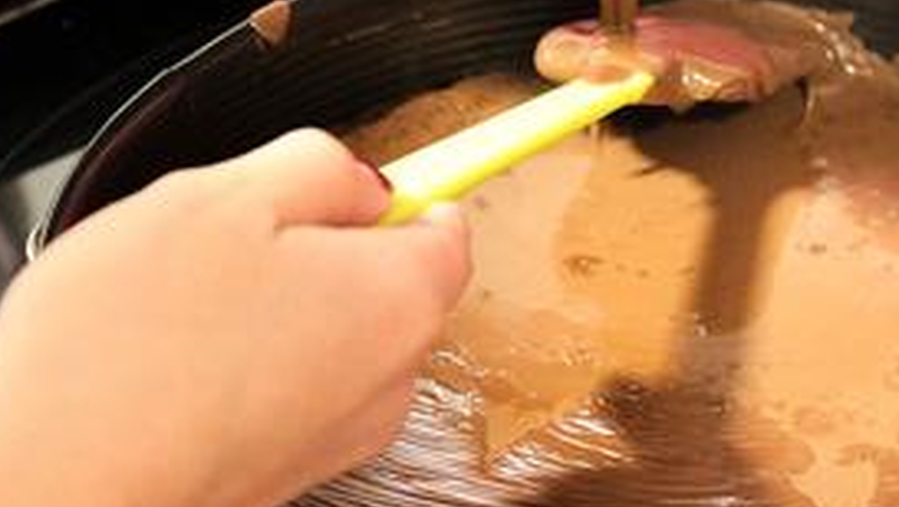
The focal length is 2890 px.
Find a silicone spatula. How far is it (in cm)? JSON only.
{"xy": [502, 143], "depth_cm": 62.3}
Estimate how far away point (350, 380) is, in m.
0.52
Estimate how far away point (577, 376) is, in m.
0.71
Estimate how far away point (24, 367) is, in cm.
48.6
